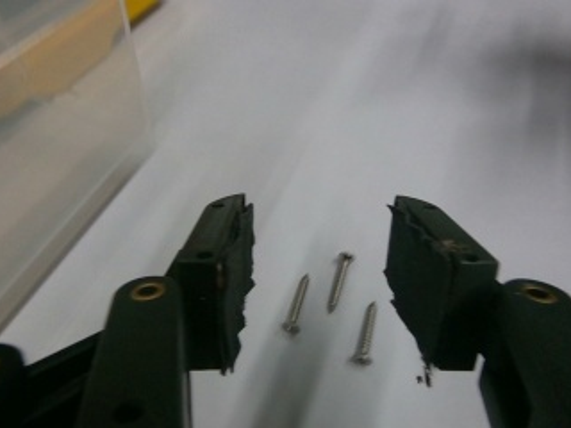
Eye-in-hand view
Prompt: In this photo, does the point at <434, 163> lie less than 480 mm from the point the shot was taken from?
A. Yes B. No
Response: A

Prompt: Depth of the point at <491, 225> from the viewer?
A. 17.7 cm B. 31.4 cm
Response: A

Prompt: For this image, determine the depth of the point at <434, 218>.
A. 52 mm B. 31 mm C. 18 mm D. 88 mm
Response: D

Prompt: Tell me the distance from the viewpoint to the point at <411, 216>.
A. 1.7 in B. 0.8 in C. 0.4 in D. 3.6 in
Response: D

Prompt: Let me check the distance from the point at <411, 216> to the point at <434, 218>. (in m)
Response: 0.005 m

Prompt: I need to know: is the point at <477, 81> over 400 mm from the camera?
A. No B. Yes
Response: A

